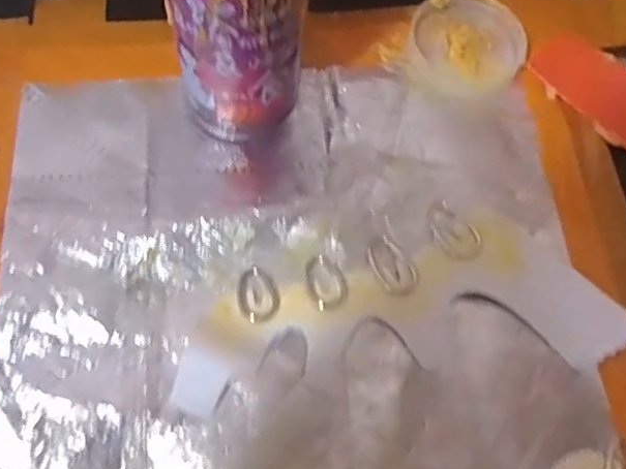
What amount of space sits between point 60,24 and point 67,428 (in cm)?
22.8

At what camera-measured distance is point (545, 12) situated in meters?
0.392

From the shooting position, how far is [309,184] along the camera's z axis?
33.5 cm

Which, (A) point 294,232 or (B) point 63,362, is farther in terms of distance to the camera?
(A) point 294,232

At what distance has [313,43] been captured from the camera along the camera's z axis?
0.374m

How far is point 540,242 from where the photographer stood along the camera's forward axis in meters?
0.335

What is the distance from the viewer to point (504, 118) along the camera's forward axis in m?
0.359

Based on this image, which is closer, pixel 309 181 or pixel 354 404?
pixel 354 404

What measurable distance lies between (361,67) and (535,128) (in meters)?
0.103

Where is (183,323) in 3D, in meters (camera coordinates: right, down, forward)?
(-0.063, 0.044, 0.308)

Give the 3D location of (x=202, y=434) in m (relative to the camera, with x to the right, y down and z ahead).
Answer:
(-0.050, 0.090, 0.285)

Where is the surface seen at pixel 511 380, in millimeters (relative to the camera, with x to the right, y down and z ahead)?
(94, 70, 312)

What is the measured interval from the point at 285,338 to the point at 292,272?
3.3 centimetres

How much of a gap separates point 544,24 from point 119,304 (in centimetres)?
29.5

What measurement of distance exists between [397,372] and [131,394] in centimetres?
12.4

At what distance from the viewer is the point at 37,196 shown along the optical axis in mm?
312

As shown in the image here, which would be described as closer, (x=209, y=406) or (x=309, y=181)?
(x=209, y=406)

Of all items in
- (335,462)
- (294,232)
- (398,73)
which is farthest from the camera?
(398,73)

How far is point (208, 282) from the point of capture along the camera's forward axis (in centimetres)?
31.3

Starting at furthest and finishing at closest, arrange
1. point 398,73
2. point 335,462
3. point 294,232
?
point 398,73 → point 294,232 → point 335,462

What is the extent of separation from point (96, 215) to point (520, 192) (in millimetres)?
222

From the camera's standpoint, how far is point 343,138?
0.351m

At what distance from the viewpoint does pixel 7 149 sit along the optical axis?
0.326m
